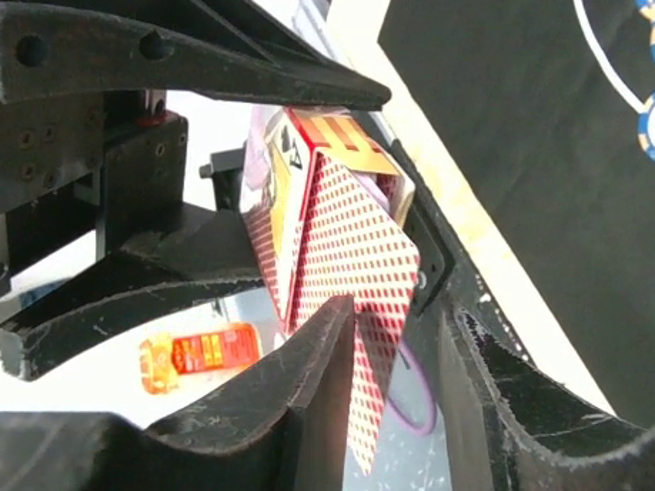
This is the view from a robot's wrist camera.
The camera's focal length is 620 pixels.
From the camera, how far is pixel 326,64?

21.8 centimeters

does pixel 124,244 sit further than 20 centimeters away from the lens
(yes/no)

yes

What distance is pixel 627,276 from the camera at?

31.2 centimeters

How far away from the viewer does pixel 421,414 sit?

50.4 centimeters

